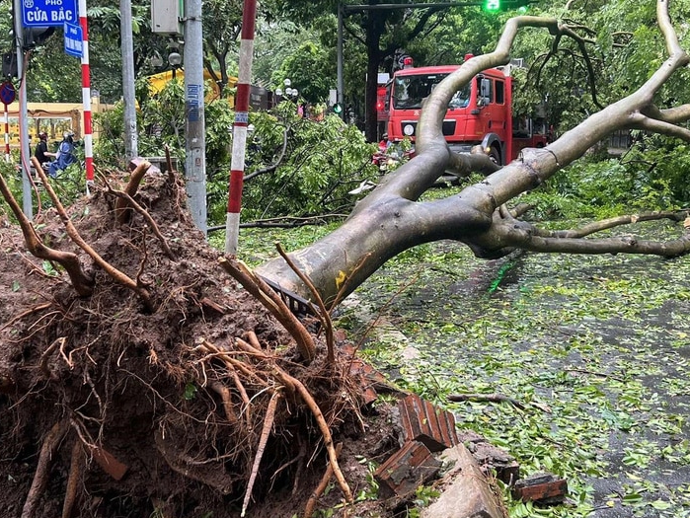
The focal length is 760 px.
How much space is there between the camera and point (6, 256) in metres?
3.39

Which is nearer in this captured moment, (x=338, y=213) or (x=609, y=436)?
(x=609, y=436)

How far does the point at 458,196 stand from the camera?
5.80 meters

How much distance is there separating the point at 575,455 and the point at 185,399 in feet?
5.36

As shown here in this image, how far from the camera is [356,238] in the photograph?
4.83m

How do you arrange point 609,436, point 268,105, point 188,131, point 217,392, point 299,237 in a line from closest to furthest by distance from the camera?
point 217,392, point 609,436, point 188,131, point 299,237, point 268,105

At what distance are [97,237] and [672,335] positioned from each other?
3.69m

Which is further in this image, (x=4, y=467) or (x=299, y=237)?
(x=299, y=237)

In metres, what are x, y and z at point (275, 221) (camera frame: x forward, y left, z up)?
(8.39, 0.77, 0.42)

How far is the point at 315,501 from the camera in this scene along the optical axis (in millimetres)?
2679

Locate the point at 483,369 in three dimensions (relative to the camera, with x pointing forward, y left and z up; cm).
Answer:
(436, -78, -62)

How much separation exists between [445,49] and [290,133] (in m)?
22.2

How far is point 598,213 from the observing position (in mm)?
9880

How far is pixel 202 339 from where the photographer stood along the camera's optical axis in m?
2.80

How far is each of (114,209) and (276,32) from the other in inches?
1421

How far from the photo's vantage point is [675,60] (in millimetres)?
7667

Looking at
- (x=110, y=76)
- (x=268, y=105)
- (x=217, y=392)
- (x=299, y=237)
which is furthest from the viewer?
(x=110, y=76)

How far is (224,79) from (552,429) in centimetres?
1974

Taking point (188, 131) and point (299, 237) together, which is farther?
point (299, 237)

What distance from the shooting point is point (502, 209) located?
638 cm

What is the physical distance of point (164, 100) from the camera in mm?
9917

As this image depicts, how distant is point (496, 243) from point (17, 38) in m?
5.16

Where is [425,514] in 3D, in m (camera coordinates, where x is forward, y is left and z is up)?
(2.51, -0.26, -0.83)
